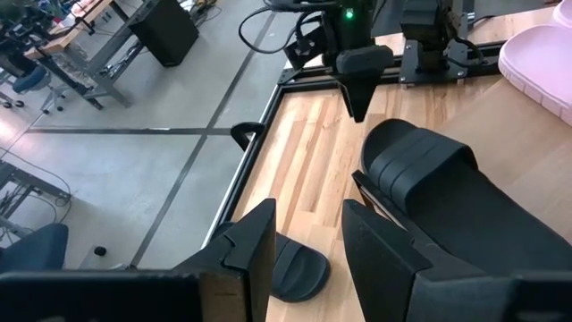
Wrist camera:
Using depth, how far is the spot at (349, 218) from the spot at (186, 40)? A rough figure will do.
384 cm.

Judging from the image, how far is the spot at (331, 96) from the spot at (21, 136)? A rough figure will do.
514 cm.

Find the depth of the spot at (136, 46). A rough figure will do.
344 cm.

From where the camera stands, is the spot at (186, 40) or the spot at (331, 96) closer?
The spot at (331, 96).

